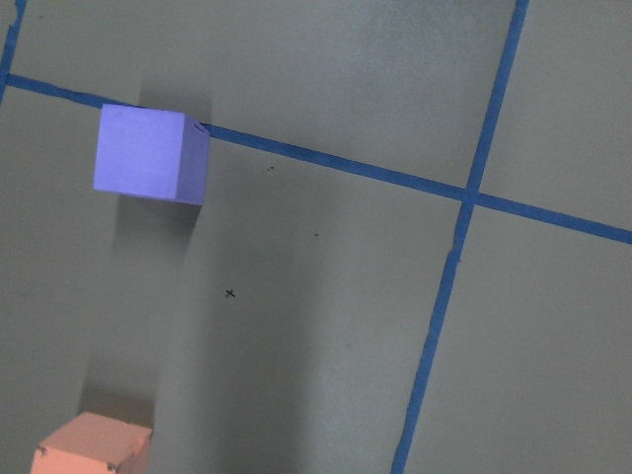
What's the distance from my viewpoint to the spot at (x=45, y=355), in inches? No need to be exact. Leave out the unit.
15
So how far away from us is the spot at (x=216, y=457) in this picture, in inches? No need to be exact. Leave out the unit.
15
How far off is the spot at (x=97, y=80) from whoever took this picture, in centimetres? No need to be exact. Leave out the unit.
38
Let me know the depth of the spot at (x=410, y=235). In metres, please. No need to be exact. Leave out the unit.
0.36
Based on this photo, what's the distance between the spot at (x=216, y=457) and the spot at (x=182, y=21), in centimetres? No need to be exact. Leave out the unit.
36
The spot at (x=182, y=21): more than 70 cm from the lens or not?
Nope
